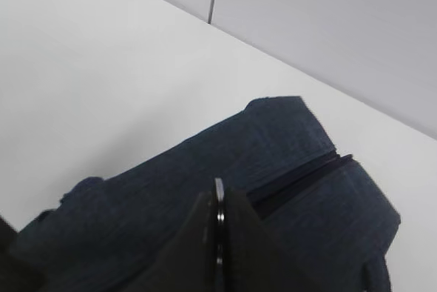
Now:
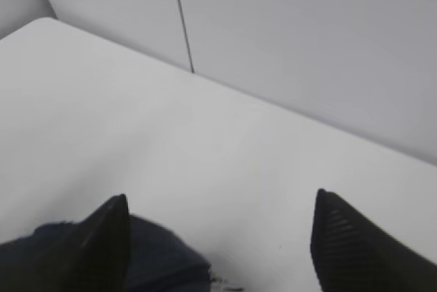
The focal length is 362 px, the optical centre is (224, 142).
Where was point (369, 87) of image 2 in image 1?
[385, 50]
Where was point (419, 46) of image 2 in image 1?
out of view
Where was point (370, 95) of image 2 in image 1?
[384, 58]
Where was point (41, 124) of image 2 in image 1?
[39, 48]
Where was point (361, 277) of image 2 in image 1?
on the gripper
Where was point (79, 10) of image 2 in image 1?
out of view
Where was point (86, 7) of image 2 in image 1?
out of view
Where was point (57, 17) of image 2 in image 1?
out of view
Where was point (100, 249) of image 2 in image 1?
on the gripper
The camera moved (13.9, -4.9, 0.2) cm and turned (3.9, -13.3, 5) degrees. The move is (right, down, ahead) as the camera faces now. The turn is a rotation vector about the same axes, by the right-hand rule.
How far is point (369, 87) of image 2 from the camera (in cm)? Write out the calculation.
In image 1: (385, 50)
Lens distortion: small
With the camera's turn undone = (385, 50) rotated by (-3.9, 13.3, -5) degrees = (486, 45)
Parallax in x = 486 - 369 = 117 px
Pixels from centre = 486 - 224 = 262 px
Depth = (focal length × move right - pixels from centre × move ahead) / parallax = (362 × 13.9 - 262 × 0.2) / 117 = (5031.8 - 52.4) / 117 = 4979.4 / 117 = 42.6 cm
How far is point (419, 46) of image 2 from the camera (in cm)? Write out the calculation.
In image 1: out of view, so can't triangulate
Depth ≈ 36.3 cm
